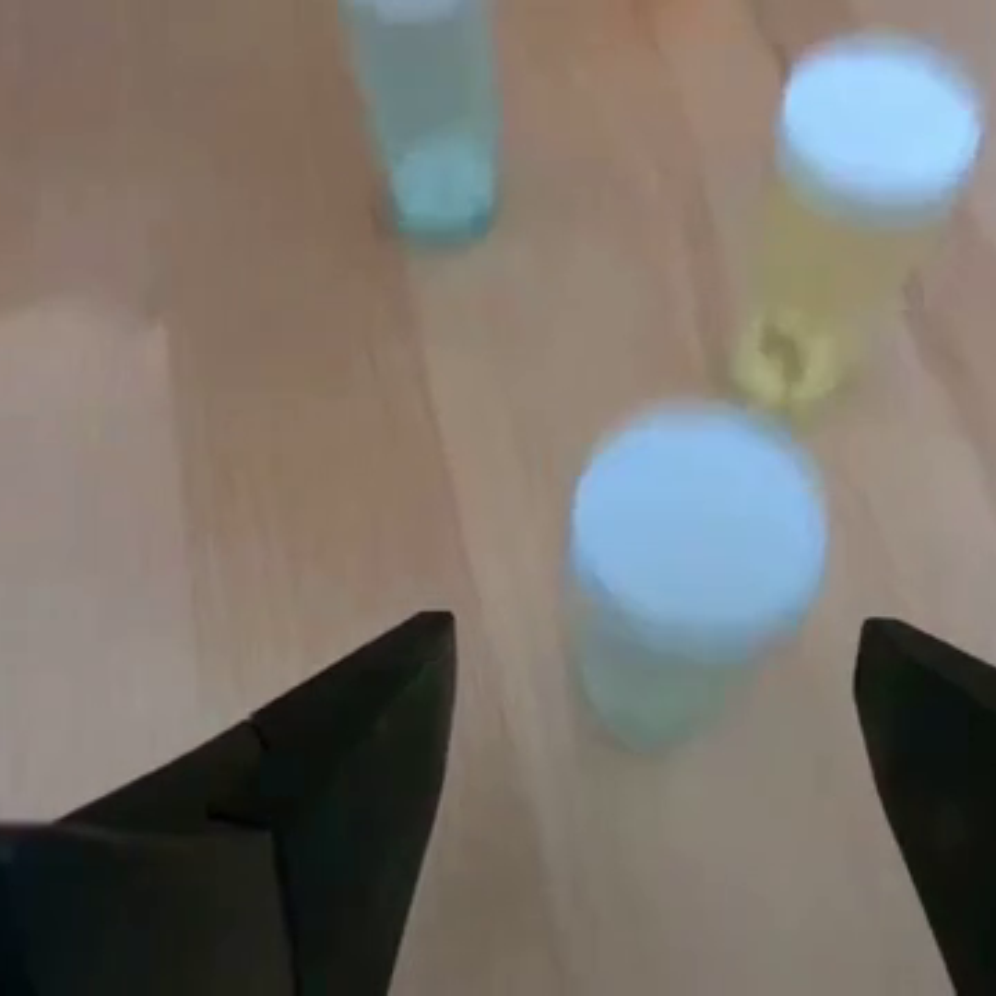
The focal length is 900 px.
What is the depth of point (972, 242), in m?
0.186
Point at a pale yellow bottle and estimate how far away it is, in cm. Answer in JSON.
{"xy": [881, 112], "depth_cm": 11.5}
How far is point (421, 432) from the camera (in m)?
0.163
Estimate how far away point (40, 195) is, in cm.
18.5
